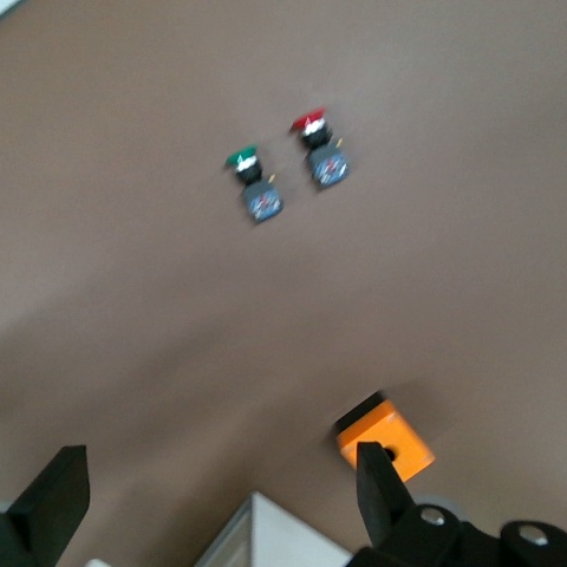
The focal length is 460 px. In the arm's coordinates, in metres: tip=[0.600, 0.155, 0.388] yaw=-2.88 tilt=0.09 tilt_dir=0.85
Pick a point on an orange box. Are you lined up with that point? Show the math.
Orange box: at (375, 419)
Spot straight below the gripper: (265, 281)
Offset right in the picture ≈ 0.125 m
Offset up in the picture ≈ -0.153 m
Picture right, in the arm's axes = (cos(yaw), sin(yaw)) = (cos(-2.88), sin(-2.88)) = (-0.966, -0.259)
Picture up, in the arm's axes = (-sin(yaw), cos(yaw)) = (0.259, -0.966)
Move = offset right × picture right + offset up × picture up = 0.125 × (-0.966, -0.259) + (-0.153) × (0.259, -0.966) = (-0.160, 0.115) m
New position = tip + move = (0.600, 0.155) + (-0.160, 0.115) = (0.440, 0.270) m
Distance to move = √((-0.160)² + 0.115²) = 0.197 m
Lined up (within 0.02 m)? 0.197 ≥ 0.02, so no
